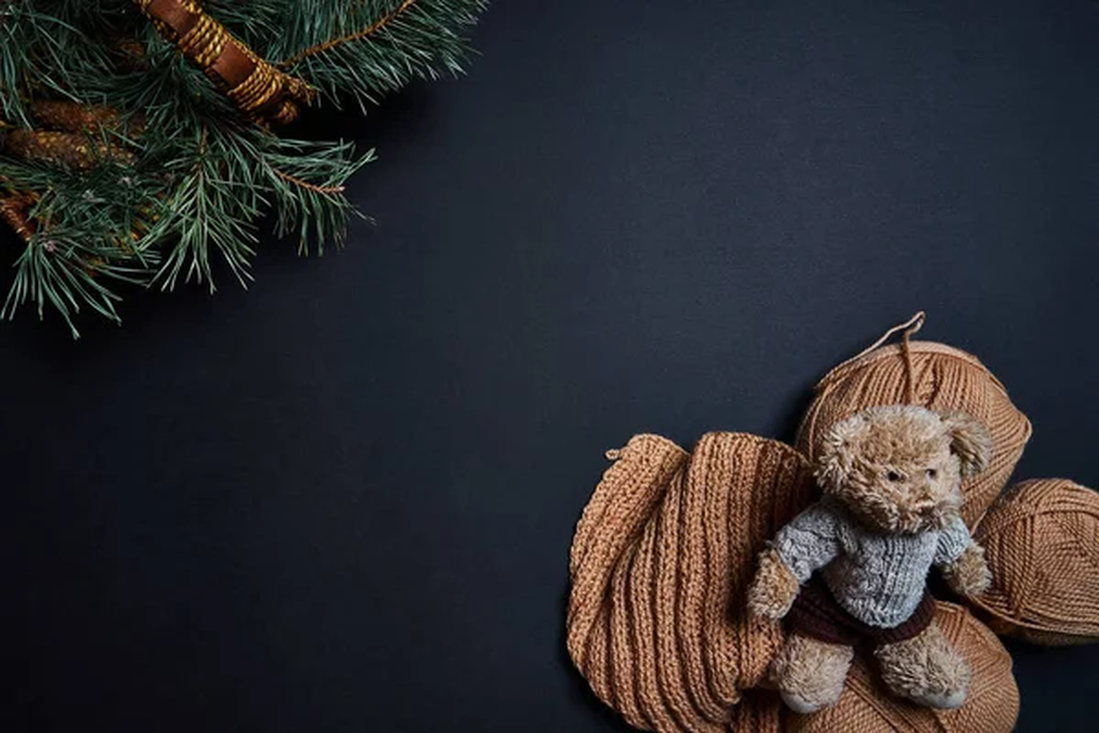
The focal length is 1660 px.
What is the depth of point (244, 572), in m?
1.22
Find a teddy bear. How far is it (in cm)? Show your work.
Position in the image: (876, 559)
Edges: (825, 706), (924, 409)
Span in the image = √((924 - 825)² + (706 - 409)²) = 313 px
Real span ≈ 19.4 cm
Depth = focal length · real span / span in the image = 1660 · 19.4 / 313 = 102.9 cm
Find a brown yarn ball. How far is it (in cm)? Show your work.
Position in the image: (931, 393)
Edges: (826, 376), (1028, 437)
Span in the image = √((1028 - 826)² + (437 - 376)²) = 211 px
Real span ≈ 14.2 cm
Depth = focal length · real span / span in the image = 1660 · 14.2 / 211 = 111.7 cm
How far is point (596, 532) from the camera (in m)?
1.21
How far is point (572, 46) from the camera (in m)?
1.28
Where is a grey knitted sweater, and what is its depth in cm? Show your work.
Position in the image: (867, 561)
Edges: (773, 543), (953, 561)
Span in the image = √((953 - 773)² + (561 - 543)²) = 181 px
Real span ≈ 11.2 cm
Depth = focal length · real span / span in the image = 1660 · 11.2 / 181 = 102.7 cm
